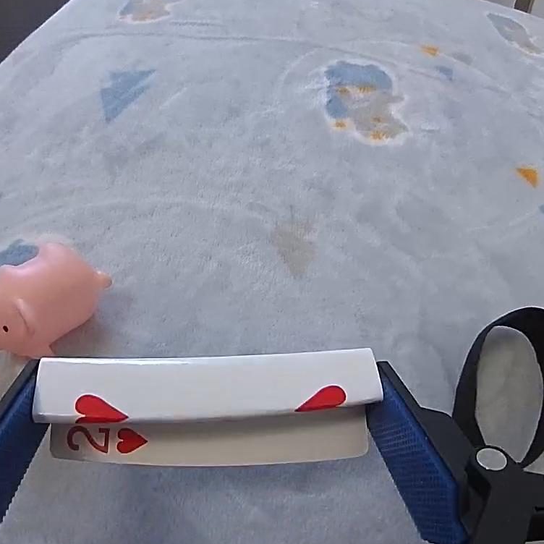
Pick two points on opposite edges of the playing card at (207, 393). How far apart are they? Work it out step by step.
Real span: about 1.5 cm
Opposite edges: (206, 357), (208, 420)
Span in pixels = sqrt((208 - 206)^2 + (420 - 357)^2) = 63 px
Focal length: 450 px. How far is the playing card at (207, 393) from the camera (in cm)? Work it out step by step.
Distance from the camera = focal length * real span / span in pixels = 450 * 1.5 / 63 = 10.7 cm
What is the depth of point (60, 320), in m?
0.145
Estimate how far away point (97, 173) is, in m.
0.216
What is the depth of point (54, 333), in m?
0.144
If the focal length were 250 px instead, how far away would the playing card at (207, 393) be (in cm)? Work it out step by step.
Distance from the camera = focal length * real span / span in pixels = 250 * 1.5 / 63 = 6.0 cm
